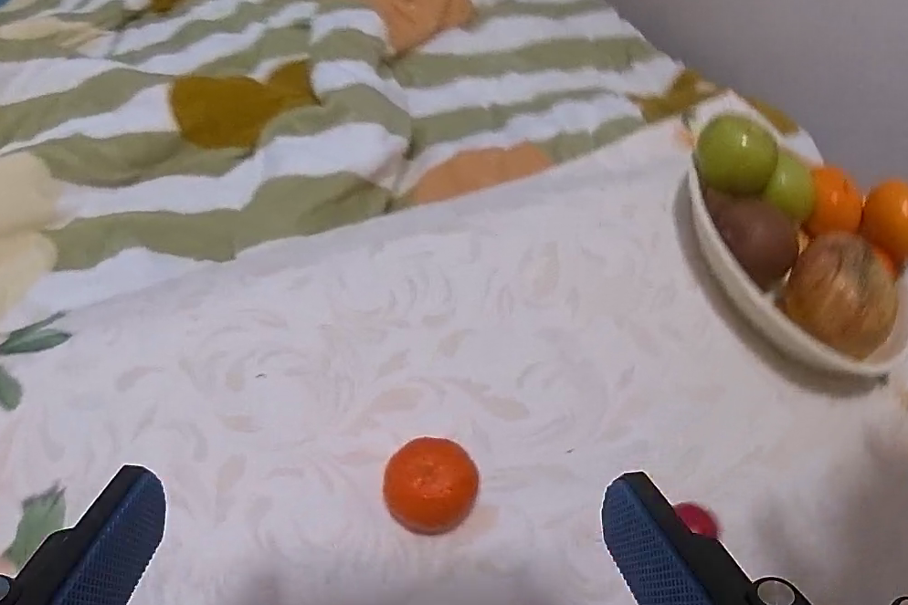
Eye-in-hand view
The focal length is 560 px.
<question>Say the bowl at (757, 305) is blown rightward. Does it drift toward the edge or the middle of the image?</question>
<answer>the edge</answer>
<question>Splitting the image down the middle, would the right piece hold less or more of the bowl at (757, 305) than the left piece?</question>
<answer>more</answer>
